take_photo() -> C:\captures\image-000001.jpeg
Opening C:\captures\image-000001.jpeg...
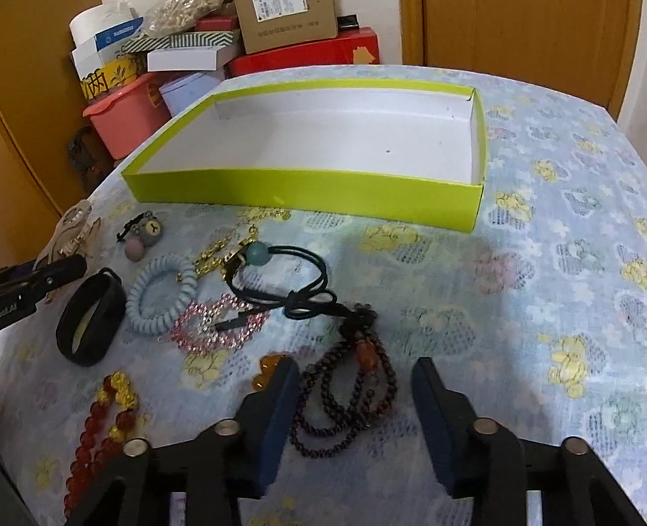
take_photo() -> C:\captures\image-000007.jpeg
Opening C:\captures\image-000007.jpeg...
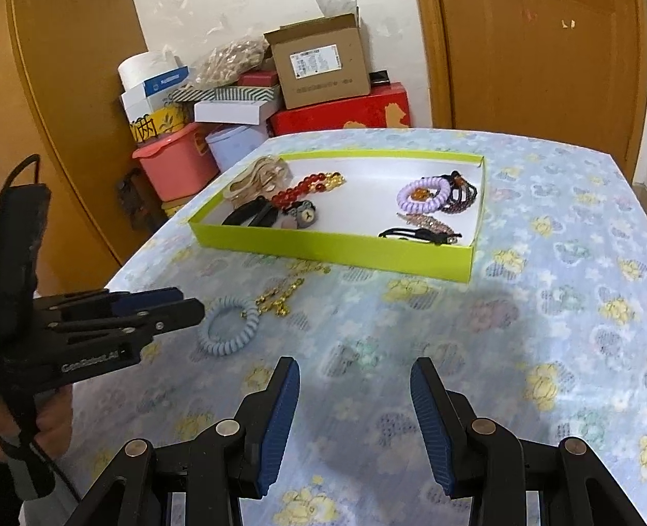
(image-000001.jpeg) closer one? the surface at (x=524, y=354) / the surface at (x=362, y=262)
The surface at (x=524, y=354).
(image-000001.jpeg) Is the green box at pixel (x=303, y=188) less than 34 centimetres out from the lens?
Yep
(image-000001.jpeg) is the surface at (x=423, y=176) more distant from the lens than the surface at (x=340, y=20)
Nope
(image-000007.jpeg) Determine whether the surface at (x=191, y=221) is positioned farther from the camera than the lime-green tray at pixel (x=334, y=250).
Yep
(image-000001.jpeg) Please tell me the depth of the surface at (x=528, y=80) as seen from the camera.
The camera is 77.5 centimetres from the surface at (x=528, y=80).
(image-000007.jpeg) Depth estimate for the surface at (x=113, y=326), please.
It's roughly 15.0 centimetres from the lens.
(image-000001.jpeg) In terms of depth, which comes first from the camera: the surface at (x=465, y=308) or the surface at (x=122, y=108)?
The surface at (x=465, y=308) is nearer.
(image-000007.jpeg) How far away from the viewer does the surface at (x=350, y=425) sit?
Depth: 15.5 centimetres.
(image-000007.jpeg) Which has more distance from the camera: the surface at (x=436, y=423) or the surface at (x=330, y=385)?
The surface at (x=330, y=385) is more distant.
